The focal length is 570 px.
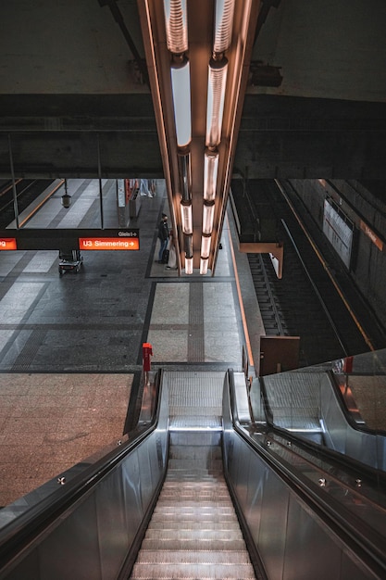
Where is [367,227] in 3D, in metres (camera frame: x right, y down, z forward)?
(3.47, -1.24, 11.39)

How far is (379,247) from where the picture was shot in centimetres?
1042

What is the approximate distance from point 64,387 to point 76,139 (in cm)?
407

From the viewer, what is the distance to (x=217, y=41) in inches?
98.8

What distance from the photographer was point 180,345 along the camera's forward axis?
10.8 meters

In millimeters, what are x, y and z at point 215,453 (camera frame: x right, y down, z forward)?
(317, 2329, 8156)

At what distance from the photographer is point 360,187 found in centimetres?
1245

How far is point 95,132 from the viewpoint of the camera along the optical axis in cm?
928

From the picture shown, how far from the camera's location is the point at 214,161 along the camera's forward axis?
4418mm

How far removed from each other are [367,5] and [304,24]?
0.57 metres

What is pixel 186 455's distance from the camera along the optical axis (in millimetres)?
8219

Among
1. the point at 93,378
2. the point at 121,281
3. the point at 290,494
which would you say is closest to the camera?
the point at 290,494

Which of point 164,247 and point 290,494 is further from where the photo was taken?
point 164,247

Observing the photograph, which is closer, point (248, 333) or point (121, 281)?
point (248, 333)

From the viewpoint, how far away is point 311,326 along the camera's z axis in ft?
39.3

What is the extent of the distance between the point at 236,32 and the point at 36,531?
85.3 inches

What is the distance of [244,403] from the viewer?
269 inches

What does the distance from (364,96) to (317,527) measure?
5.04 meters

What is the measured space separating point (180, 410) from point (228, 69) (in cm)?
685

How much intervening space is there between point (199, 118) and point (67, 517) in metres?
2.44

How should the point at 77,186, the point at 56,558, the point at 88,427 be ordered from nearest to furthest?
the point at 56,558 < the point at 88,427 < the point at 77,186

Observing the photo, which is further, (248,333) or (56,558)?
(248,333)

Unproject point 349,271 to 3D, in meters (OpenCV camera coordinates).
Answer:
(3.67, -0.45, 13.44)
